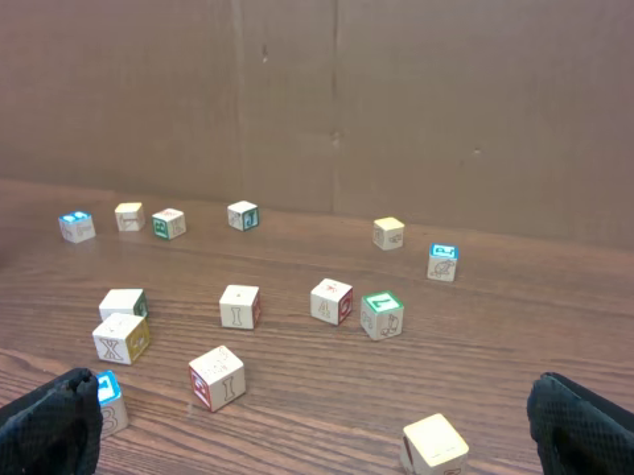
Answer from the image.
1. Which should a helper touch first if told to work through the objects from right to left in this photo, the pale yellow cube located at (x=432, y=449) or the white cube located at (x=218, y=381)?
the pale yellow cube
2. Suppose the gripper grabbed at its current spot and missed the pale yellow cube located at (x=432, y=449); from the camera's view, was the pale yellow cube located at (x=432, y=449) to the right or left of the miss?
right
